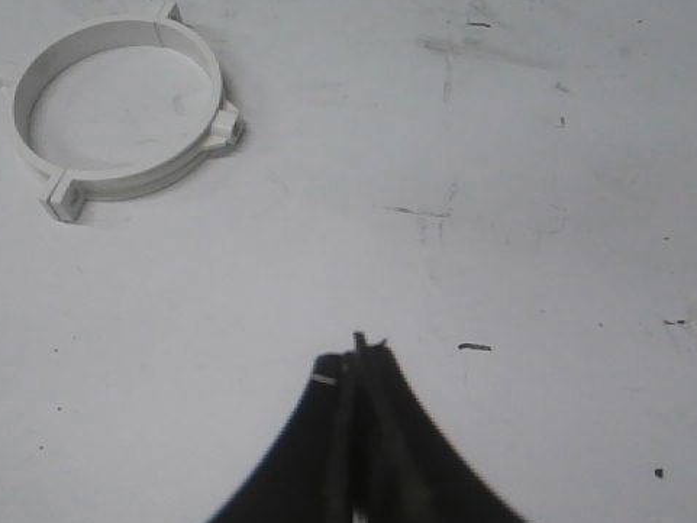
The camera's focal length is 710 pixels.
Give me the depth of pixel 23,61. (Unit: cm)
approximately 40.8 centimeters
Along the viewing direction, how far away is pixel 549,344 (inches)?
approximately 13.6 inches
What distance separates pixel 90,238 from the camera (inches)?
approximately 14.9 inches
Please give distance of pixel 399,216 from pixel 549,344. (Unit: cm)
approximately 10.0 centimeters
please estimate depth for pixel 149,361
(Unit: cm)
approximately 34.6 centimeters
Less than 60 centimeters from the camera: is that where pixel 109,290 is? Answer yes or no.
yes
